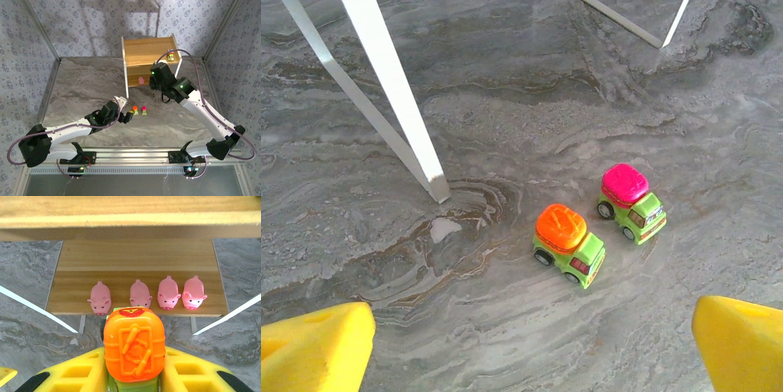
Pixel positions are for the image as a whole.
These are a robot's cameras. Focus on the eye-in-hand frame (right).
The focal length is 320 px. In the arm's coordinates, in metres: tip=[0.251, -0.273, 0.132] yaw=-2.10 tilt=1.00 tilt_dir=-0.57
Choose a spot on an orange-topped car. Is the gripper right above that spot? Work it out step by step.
Orange-topped car: pixel (568, 243)
Spot straight below the gripper: (519, 357)
Error right in the image ≈ 0.028 m
Error up in the image ≈ 0.058 m
Image right, in the arm's axes = (cos(yaw), sin(yaw)) = (cos(-2.10), sin(-2.10)) = (-0.505, -0.863)
Image up, in the arm's axes = (-sin(yaw), cos(yaw)) = (0.863, -0.505)
Move = error right * image right + error up * image up = 0.028 * (-0.505, -0.863) + 0.058 * (0.863, -0.505) = (0.036, -0.053) m
New position = tip + move = (0.251, -0.273) + (0.036, -0.053) = (0.287, -0.326) m
Distance to move = sqrt(0.036^2 + (-0.053)^2) = 0.064 m
Lined up (within 0.02 m)? 0.064 >= 0.02, so no
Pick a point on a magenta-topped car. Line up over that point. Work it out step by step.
Magenta-topped car: pixel (631, 202)
Spot straight below the gripper: (519, 357)
Error right in the image ≈ 0.072 m
Error up in the image ≈ 0.089 m
Image right, in the arm's axes = (cos(yaw), sin(yaw)) = (cos(-2.10), sin(-2.10)) = (-0.505, -0.863)
Image up, in the arm's axes = (-sin(yaw), cos(yaw)) = (0.863, -0.505)
Move = error right * image right + error up * image up = 0.072 * (-0.505, -0.863) + 0.089 * (0.863, -0.505) = (0.040, -0.107) m
New position = tip + move = (0.251, -0.273) + (0.040, -0.107) = (0.291, -0.380) m
Distance to move = sqrt(0.040^2 + (-0.107)^2) = 0.114 m
Lined up before the move (within 0.02 m)? 0.114 >= 0.02, so no
